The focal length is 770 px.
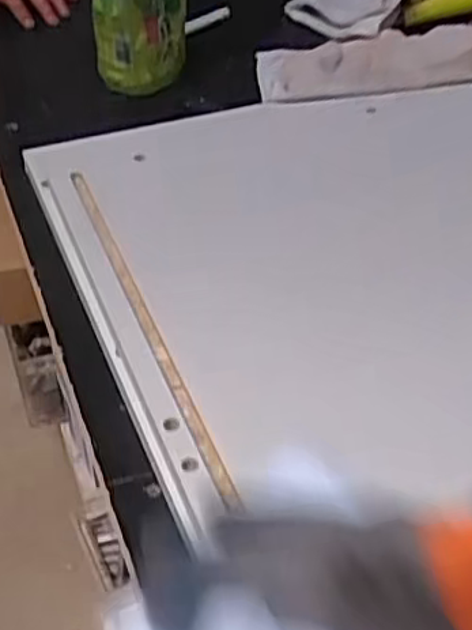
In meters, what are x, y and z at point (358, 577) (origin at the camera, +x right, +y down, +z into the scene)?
(0.054, 0.116, 0.334)

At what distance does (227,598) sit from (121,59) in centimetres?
61.8

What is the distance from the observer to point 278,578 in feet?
1.140

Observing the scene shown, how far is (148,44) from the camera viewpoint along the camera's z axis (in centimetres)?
80.1

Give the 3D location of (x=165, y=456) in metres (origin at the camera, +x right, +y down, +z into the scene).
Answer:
(-0.041, 0.082, 0.438)

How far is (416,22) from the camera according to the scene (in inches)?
38.18

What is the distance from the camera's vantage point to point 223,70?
0.902 metres

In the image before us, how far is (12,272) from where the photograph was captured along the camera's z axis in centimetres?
94.3

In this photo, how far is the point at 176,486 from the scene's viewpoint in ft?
1.405

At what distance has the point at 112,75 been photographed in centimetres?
81.1

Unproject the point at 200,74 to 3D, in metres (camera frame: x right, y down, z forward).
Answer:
(-0.041, -0.258, 0.881)

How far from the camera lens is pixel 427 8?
97.6cm

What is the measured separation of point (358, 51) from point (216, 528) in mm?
661

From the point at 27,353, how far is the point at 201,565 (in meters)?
0.737

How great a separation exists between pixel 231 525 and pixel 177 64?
0.599 metres

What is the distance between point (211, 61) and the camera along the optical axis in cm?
89.2
